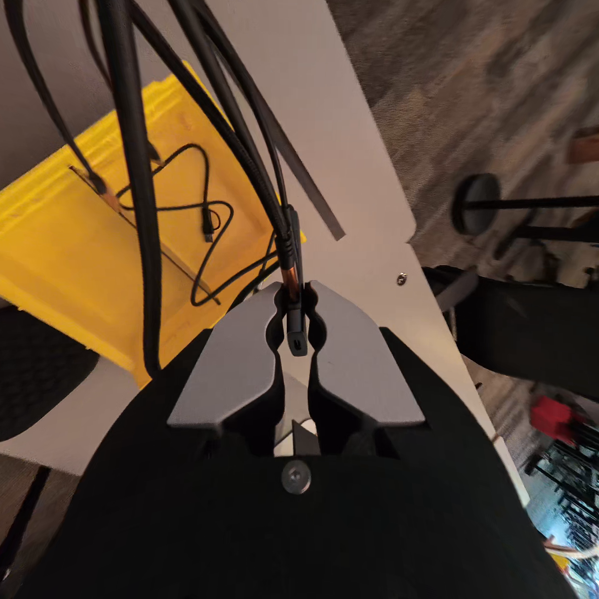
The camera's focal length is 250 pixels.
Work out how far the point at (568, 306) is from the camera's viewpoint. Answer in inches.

Close to 32 in.

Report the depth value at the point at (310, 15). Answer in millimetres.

Roughly 353 mm from the viewpoint.

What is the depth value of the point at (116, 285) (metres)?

Maybe 0.34 m.

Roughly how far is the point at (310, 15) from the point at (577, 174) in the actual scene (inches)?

About 119 in.

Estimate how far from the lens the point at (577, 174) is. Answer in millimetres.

Close to 2143 mm.

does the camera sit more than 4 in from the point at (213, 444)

no

